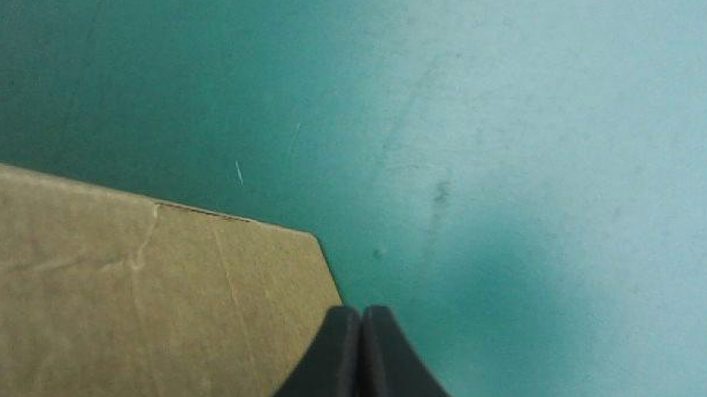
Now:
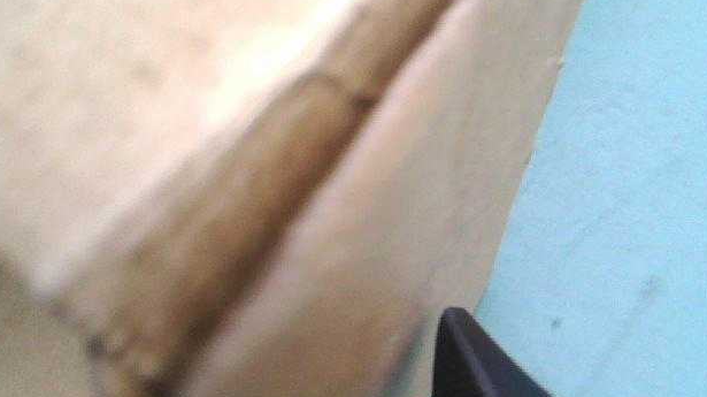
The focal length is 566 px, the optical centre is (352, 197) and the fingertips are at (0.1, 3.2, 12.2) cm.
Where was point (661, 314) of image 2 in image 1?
[456, 213]
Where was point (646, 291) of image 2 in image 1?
[439, 197]
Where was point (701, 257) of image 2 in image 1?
[476, 149]
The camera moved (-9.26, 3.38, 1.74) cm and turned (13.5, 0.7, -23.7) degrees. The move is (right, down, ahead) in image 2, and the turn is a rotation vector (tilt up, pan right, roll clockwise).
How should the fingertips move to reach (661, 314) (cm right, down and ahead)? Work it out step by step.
Same point in image 1: (456, 213)
Lens distortion: small
With the camera's turn undone = (456, 213) rotated by (-13.5, -0.7, 23.7) degrees = (410, 387)
Disparity in x = 410 − 661 = -251 px
Pixels from centre = 410 − 352 = 58 px
Depth = (focal length × move right − pixels from centre × move ahead) / disparity = (566 × (-9.26) − 58 × 1.74) / (-251) = (-5241.16 − 100.92) / (-251) = -5342.08 / (-251) = 21.3 cm
Right of the camera ≈ 11.5 cm
Down from the camera ≈ 4.3 cm
Offset = (right, down, depth) − fingertips = (11.5, 4.3, 21.3) − (0.1, 3.2, 12.2) = (11.4, 1.1, 9.1) cm
Between the fingers? no
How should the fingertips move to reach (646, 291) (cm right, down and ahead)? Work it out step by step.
Same point in image 1: (439, 197)
Lens distortion: small
With the camera's turn undone = (439, 197) rotated by (-13.5, -0.7, 23.7) degrees = (400, 364)
Disparity in x = 400 − 646 = -246 px
Pixels from centre = 400 − 352 = 48 px
Depth = (focal length × move right − pixels from centre × move ahead) / disparity = (566 × (-9.26) − 48 × 1.74) / (-246) = (-5241.16 − 83.52) / (-246) = -5324.68 / (-246) = 21.6 cm
Right of the camera = (x − centre x) × depth / focal length = (646 − 352) × 21.6 / 566 = 11.2 cm
Down from the camera = (y − centre y) × depth / focal length = (291 − 197) × 21.6 / 566 = 3.6 cm
Offset = (right, down, depth) − fingertips = (11.2, 3.6, 21.6) − (0.1, 3.2, 12.2) = (11.1, 0.4, 9.4) cm
Between the fingers? no
